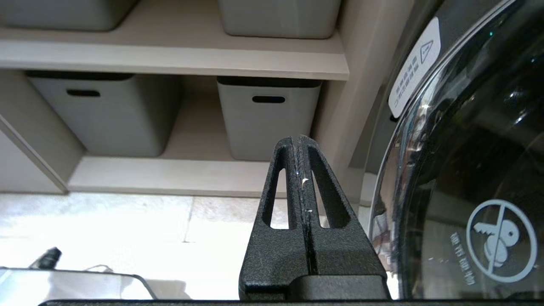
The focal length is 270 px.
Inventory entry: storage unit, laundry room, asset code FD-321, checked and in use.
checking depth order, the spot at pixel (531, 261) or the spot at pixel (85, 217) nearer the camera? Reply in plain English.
That's the spot at pixel (531, 261).
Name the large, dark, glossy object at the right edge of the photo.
A washing machine door
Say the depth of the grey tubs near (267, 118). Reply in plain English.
Roughly 0.719 m.
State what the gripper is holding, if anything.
Nothing
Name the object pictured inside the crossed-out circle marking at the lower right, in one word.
Key
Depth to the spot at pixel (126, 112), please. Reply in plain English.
Around 0.707 m.
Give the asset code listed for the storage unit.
The storage unit's asset code is FD-321.
